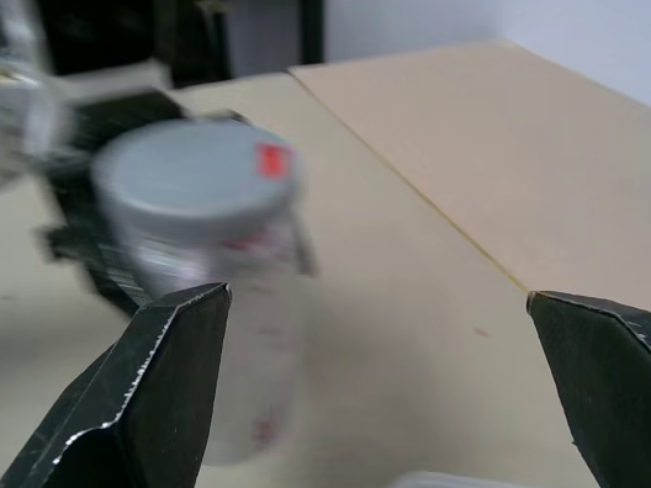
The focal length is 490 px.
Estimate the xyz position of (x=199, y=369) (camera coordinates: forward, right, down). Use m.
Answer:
(0.083, -0.022, 0.021)

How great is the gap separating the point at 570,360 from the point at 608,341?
13mm

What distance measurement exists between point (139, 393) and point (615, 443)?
7.0cm

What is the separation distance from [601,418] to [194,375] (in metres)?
0.07

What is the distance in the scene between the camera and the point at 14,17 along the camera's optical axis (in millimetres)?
150

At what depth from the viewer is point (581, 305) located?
83 mm

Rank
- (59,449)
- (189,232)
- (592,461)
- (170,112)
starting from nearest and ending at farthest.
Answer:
(59,449)
(592,461)
(189,232)
(170,112)

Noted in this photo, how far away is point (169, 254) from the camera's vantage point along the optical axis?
115 mm

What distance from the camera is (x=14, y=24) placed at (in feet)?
0.50

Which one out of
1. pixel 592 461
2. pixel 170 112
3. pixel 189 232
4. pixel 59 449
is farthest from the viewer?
pixel 170 112

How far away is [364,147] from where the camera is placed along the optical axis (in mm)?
538

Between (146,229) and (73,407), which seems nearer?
(73,407)

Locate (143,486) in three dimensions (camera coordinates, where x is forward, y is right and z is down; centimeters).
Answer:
(6.2, -2.3, 3.1)

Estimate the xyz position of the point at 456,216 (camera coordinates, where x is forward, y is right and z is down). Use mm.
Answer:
(433, 117, -25)

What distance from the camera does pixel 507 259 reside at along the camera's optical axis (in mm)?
385

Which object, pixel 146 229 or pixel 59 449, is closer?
pixel 59 449

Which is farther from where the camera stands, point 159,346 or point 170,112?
point 170,112

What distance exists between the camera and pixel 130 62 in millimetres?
171

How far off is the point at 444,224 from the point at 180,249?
33.8cm

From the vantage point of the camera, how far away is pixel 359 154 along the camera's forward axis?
52.4cm

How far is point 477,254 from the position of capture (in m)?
0.39

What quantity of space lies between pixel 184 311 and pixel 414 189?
1.351ft
